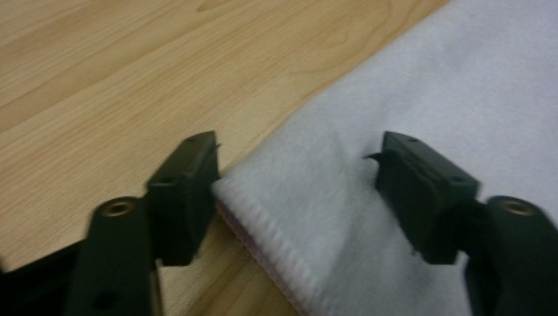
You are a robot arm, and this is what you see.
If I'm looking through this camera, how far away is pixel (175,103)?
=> About 12.2 cm
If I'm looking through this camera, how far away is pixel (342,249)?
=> About 8.3 cm
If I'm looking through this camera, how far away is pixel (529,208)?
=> About 6.5 cm
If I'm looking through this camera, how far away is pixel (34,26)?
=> About 13.7 cm
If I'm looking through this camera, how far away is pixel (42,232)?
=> About 9.7 cm
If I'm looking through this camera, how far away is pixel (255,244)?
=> About 8.1 cm
